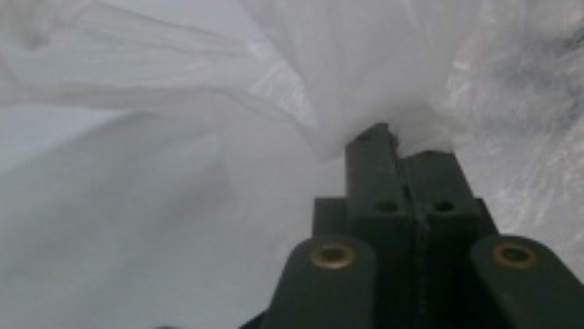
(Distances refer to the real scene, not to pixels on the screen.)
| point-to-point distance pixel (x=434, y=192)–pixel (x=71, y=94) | 118 mm |
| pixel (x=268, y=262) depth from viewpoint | 147 mm |
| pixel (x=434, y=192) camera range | 84 mm |
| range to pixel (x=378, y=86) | 122 mm |
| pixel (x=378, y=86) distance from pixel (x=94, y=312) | 86 mm |
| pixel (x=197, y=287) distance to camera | 145 mm |
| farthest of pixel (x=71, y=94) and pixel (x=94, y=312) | pixel (x=71, y=94) |
